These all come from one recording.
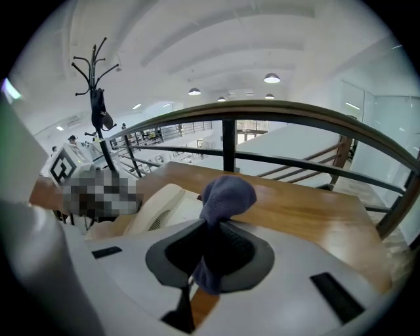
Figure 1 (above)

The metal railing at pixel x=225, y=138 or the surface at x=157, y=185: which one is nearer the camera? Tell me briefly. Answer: Should be the surface at x=157, y=185.
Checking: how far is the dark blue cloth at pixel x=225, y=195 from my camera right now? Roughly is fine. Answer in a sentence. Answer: I'd estimate 111 mm.
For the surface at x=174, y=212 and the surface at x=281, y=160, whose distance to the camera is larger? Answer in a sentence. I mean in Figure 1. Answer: The surface at x=281, y=160, it's more distant.
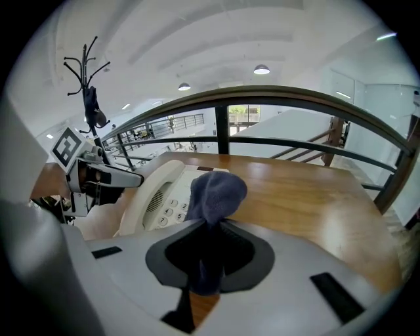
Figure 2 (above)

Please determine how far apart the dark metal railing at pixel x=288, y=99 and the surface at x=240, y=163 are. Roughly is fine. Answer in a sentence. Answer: They're about 343 mm apart.
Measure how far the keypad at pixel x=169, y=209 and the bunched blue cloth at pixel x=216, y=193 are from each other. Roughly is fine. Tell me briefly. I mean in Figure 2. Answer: Somewhere around 105 mm.
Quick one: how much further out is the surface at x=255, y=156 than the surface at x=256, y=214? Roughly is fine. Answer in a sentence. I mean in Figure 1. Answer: The gap is 210 mm.
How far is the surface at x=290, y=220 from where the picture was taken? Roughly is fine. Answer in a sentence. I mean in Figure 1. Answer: Its depth is about 200 mm.
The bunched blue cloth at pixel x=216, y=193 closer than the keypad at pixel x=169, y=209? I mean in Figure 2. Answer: yes
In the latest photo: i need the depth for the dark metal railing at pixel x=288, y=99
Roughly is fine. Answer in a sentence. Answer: The dark metal railing at pixel x=288, y=99 sits about 292 mm away.
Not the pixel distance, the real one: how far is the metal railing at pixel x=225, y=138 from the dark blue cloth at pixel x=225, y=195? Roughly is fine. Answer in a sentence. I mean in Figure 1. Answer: It's about 402 mm.
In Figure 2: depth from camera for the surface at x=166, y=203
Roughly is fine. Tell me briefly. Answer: Roughly 175 mm.
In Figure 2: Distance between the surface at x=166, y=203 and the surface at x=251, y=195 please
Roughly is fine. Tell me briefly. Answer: 193 mm
